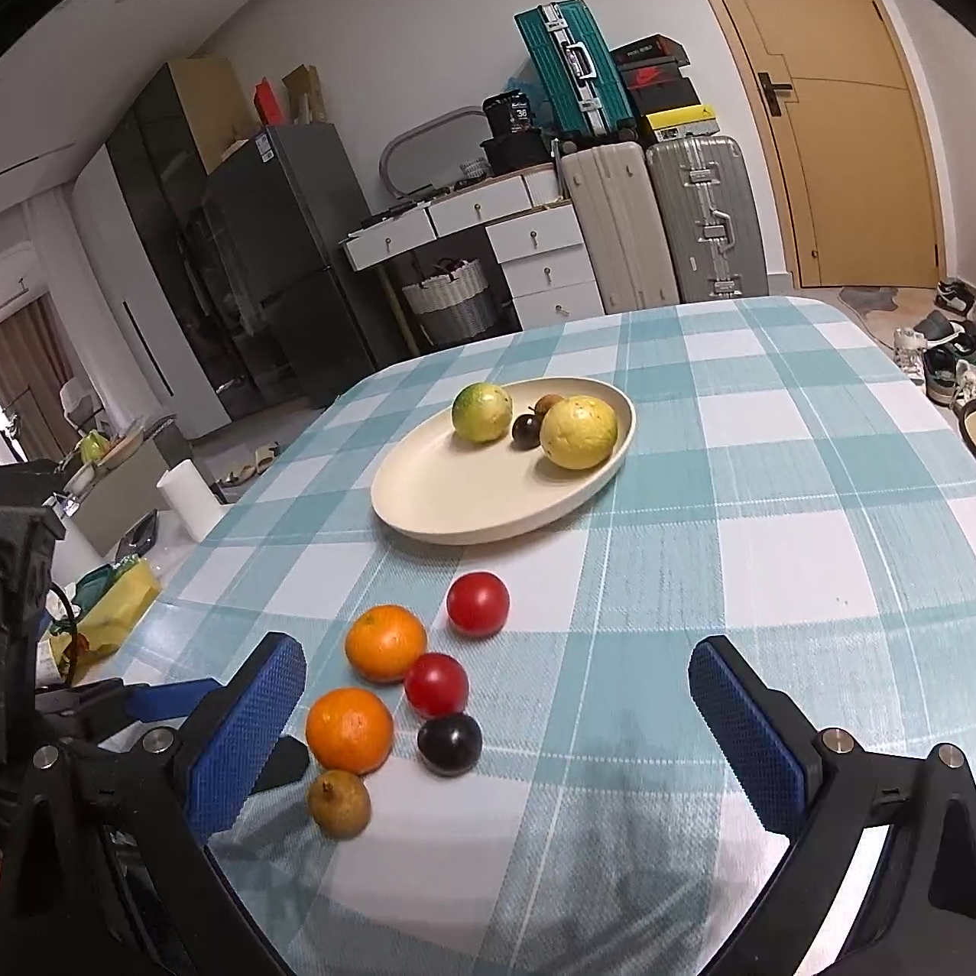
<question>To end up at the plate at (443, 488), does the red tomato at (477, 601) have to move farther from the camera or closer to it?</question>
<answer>farther</answer>
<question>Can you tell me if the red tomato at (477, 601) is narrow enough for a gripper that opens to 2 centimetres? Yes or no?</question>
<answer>no</answer>
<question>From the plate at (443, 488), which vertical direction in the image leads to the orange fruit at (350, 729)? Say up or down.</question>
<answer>down</answer>
